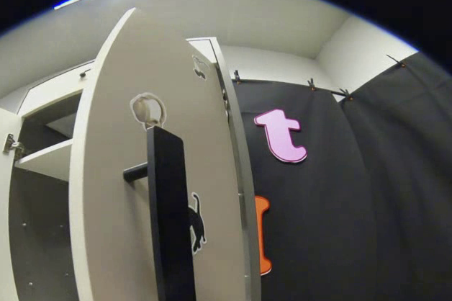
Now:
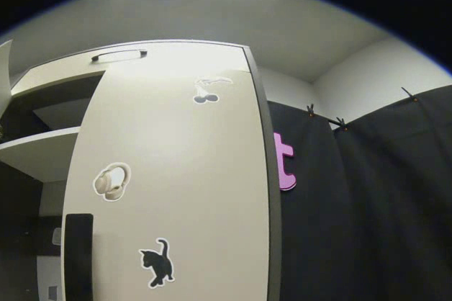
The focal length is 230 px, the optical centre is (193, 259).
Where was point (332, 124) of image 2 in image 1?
[337, 96]
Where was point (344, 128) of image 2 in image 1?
[349, 98]
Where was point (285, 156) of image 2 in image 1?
[291, 130]
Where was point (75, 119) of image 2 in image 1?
hidden
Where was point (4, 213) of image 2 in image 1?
[39, 212]
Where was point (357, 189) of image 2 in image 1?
[370, 156]
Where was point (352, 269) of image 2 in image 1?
[375, 237]
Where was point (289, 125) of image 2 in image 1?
[292, 101]
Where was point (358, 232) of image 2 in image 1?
[377, 199]
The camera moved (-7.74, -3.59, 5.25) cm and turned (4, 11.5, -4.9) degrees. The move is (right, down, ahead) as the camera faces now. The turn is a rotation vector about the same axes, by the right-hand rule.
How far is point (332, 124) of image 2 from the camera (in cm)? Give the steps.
Match in image 1: (337, 96)
Lens distortion: too large to triangulate
Estimated depth ≈ 83.4 cm
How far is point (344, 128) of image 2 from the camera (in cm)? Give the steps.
Match in image 1: (349, 98)
Lens distortion: too large to triangulate
Estimated depth ≈ 78.1 cm
